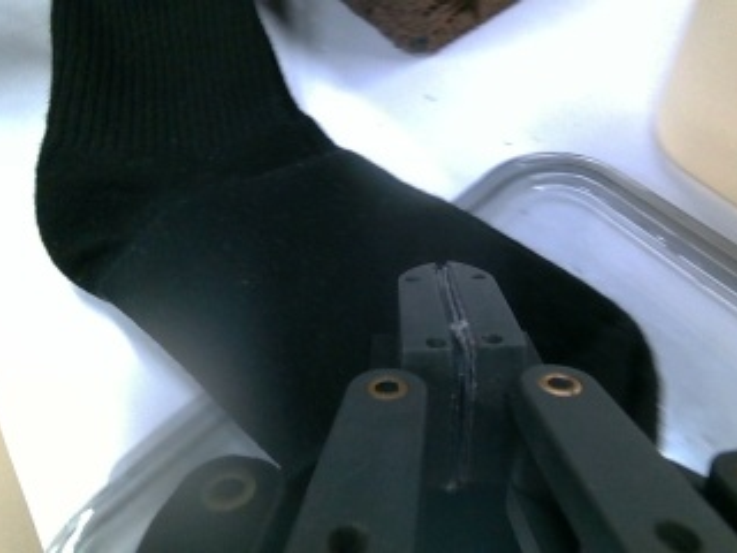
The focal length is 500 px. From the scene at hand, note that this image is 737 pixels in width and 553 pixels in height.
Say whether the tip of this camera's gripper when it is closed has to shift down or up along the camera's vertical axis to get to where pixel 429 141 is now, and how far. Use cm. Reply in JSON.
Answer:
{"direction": "up", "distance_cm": 5.4}

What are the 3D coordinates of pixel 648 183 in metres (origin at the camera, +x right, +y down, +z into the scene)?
(0.090, -0.030, 0.155)

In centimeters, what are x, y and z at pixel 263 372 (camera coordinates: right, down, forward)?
(-2.4, 2.2, 11.9)

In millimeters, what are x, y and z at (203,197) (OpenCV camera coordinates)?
(-53, -26, 166)

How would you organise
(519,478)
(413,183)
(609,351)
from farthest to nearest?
(413,183) > (609,351) > (519,478)

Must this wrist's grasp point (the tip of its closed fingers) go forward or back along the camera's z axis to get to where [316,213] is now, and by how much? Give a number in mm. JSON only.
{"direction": "forward", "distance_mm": 40}

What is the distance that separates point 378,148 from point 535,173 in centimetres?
5.5

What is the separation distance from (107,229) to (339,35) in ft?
0.397

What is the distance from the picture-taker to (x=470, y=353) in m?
0.075

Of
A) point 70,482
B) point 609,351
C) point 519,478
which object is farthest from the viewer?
point 70,482

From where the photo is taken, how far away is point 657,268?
0.461 feet

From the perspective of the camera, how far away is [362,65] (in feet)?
0.658

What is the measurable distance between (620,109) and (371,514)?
17.1cm

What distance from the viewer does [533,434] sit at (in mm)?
64

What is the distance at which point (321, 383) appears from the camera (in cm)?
11.0

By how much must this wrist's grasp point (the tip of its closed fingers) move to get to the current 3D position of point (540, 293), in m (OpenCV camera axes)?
(0.025, -0.002, 0.005)

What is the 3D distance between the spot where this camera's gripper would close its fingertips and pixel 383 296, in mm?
18

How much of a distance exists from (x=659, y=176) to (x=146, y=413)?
173 millimetres

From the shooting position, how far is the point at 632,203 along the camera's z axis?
15.0cm

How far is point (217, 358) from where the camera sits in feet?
0.421

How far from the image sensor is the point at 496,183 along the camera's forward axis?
6.32 inches

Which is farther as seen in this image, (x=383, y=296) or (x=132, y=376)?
(x=132, y=376)

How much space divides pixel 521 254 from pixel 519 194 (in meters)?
0.038

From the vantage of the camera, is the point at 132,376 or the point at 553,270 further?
the point at 132,376

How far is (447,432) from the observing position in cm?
7.8

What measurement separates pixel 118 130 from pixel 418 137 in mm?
103

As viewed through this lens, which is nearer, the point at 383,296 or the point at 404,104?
the point at 383,296
